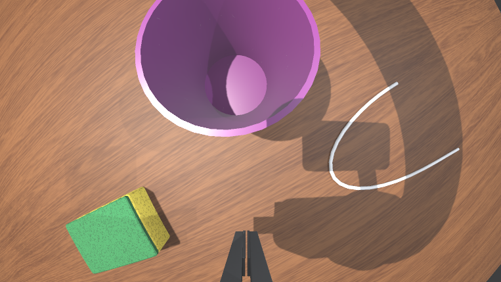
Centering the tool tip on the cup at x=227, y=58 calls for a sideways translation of 0.017m to the left.
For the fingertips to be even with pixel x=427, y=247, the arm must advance 0.087m.
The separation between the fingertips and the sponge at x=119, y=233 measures 0.124m.
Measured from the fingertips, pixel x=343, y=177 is 0.128m away.
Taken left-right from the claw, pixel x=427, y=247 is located 0.234m to the right.
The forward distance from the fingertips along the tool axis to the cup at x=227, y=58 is 0.083m.
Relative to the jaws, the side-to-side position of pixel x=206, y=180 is 0.036m to the left.
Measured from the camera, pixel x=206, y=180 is 0.211m away.
